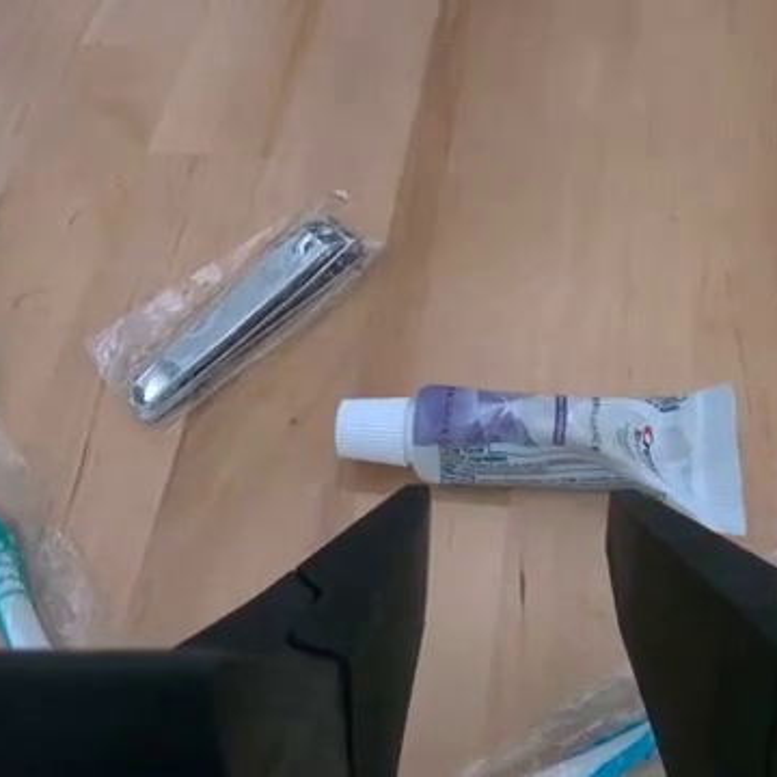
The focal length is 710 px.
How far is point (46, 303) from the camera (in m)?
0.217
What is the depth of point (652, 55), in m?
0.246
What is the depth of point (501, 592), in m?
0.170
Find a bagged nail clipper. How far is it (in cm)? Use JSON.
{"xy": [210, 324], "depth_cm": 20.1}
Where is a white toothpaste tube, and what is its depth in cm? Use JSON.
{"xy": [469, 434], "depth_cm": 16.6}
